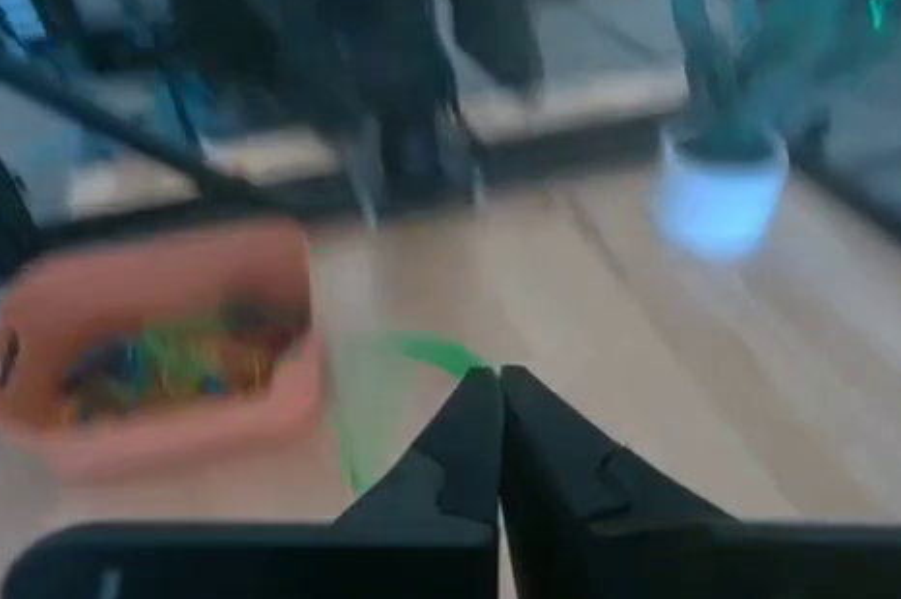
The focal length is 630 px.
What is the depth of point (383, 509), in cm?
6.1
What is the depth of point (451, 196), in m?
0.60
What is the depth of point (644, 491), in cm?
6.4
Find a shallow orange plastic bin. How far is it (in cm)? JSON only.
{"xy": [87, 296], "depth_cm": 45.2}
